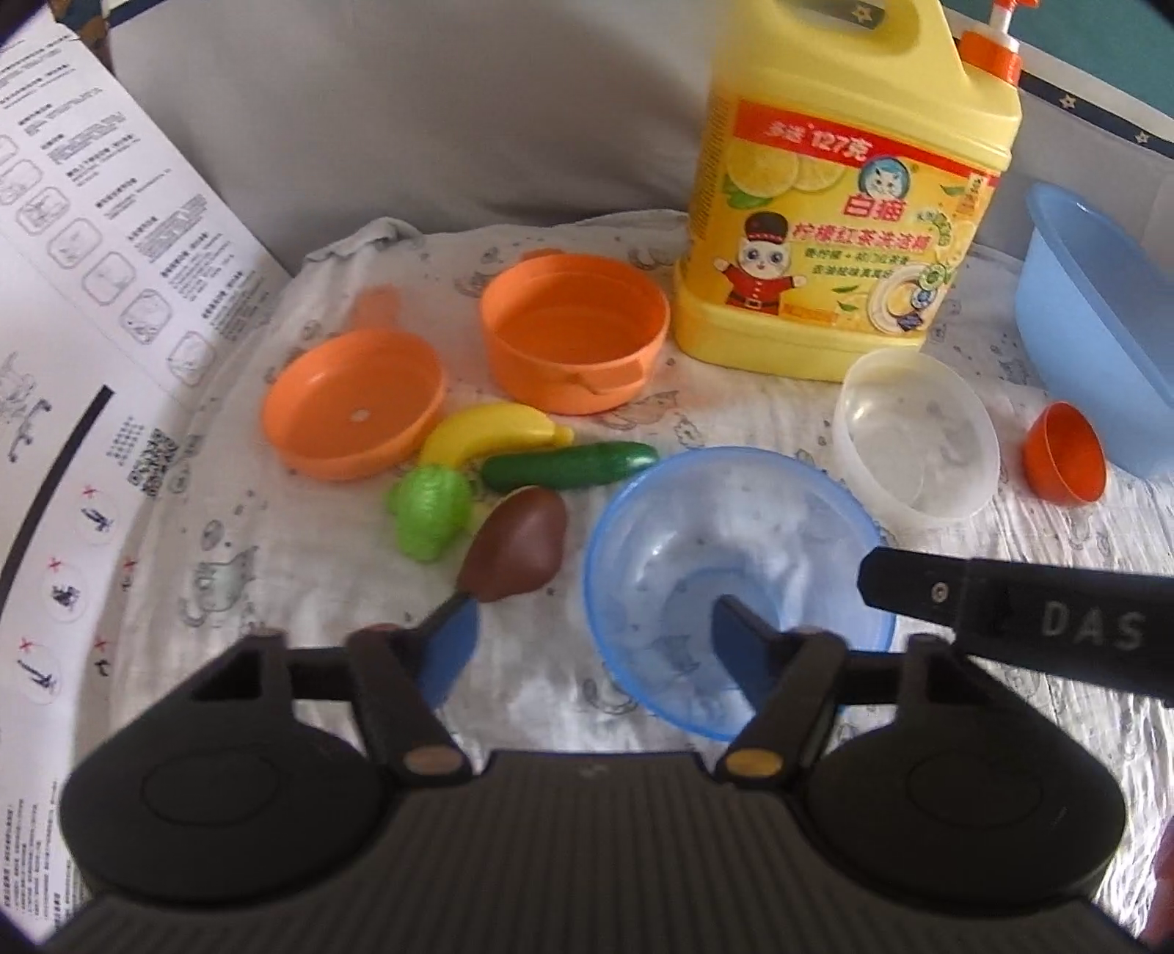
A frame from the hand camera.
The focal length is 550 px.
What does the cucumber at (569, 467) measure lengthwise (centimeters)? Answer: 7.9 cm
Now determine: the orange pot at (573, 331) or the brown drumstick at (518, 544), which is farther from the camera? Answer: The orange pot
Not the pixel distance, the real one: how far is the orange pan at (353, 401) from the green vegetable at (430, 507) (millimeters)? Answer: 98 mm
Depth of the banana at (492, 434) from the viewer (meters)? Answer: 0.228 m
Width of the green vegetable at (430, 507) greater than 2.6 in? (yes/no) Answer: No
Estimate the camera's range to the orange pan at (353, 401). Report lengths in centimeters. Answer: 25.7 cm
